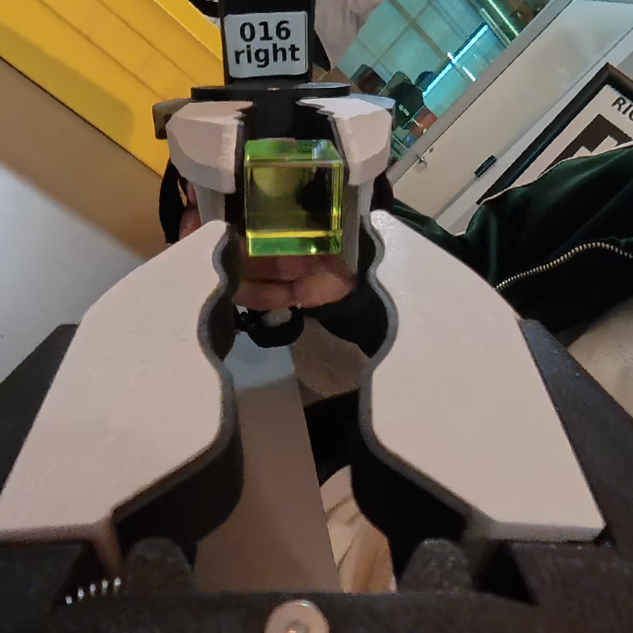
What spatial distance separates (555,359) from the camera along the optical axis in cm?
8.7

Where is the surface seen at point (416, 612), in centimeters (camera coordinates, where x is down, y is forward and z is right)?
(2.7, 5.5, 0.9)

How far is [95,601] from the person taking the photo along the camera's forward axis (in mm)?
56

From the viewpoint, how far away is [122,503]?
0.221 feet

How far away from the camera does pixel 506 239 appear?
1.360 feet

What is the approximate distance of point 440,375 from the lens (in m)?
0.084

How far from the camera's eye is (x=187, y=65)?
37.1 centimetres

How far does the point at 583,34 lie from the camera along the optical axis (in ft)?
10.918

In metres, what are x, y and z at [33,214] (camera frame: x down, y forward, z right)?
(-0.052, 0.263, -0.139)

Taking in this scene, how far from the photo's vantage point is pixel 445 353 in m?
0.088

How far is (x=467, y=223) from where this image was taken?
11.134 ft

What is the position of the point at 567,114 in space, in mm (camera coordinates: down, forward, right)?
(-354, 918, 431)
